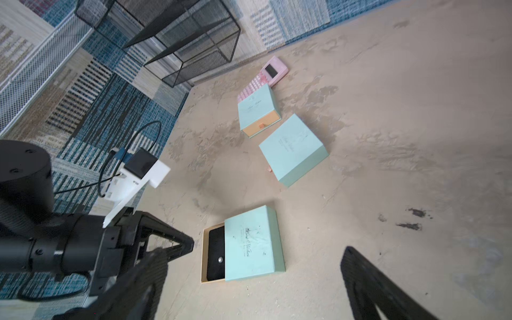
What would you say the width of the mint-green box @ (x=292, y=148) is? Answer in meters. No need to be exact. Around 0.09 m.
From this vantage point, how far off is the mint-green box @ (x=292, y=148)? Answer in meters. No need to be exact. Around 0.32 m.
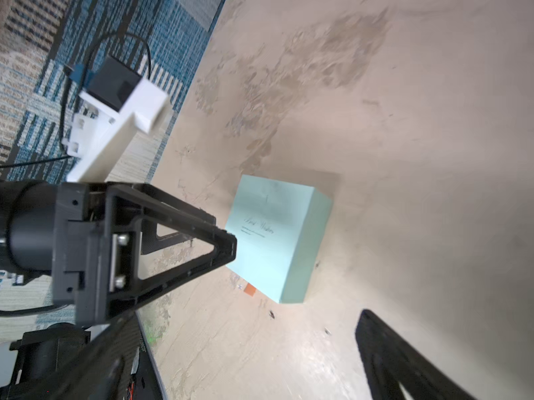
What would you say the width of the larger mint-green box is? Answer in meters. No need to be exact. Around 0.10 m.
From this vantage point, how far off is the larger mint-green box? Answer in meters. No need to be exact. Around 0.20 m.
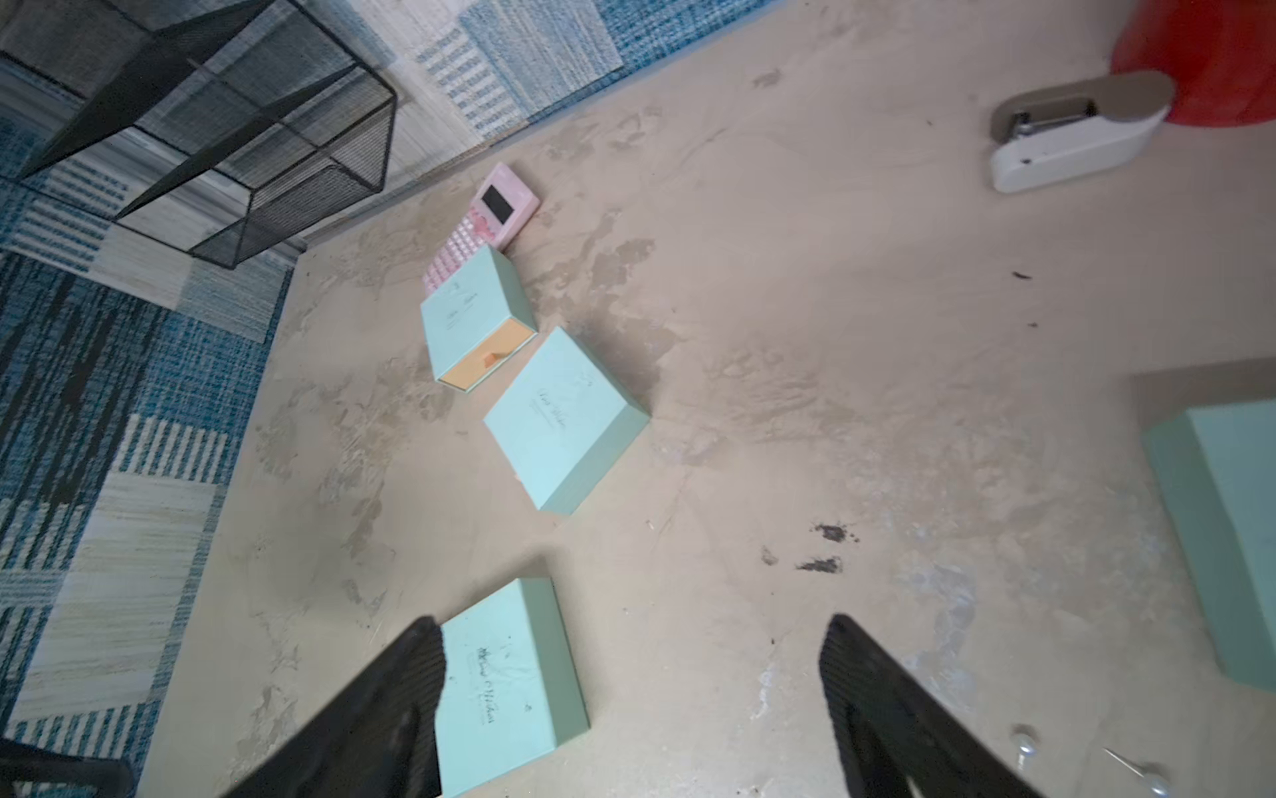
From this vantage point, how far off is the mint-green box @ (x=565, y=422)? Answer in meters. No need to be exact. Around 0.32 m.
